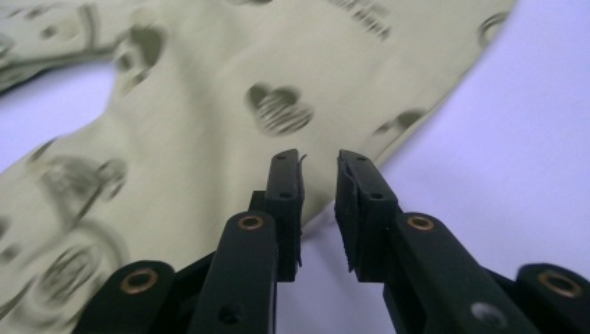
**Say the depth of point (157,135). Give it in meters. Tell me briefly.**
Maybe 0.139 meters.

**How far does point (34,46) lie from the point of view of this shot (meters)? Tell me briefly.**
Roughly 0.165 meters from the viewpoint.

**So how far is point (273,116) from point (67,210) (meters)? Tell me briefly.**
0.098 meters

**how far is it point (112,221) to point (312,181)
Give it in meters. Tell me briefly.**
About 0.084 meters, straight-line.

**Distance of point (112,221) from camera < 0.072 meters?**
no

